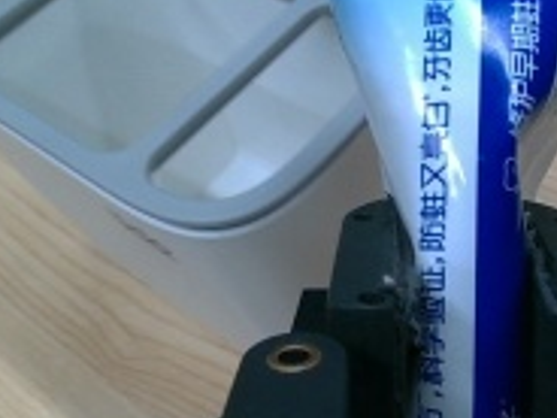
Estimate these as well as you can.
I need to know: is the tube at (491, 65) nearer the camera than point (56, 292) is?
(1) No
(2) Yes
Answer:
(2)
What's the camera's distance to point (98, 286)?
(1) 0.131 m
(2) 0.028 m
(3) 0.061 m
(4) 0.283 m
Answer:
(4)
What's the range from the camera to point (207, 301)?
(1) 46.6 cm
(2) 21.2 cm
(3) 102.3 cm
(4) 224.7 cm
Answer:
(2)
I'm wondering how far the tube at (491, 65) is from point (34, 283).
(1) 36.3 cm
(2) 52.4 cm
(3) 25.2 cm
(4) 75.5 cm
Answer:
(3)
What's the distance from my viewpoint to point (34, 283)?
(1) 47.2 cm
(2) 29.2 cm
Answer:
(2)
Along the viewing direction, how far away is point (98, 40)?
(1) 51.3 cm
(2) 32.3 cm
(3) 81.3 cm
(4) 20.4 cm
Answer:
(4)
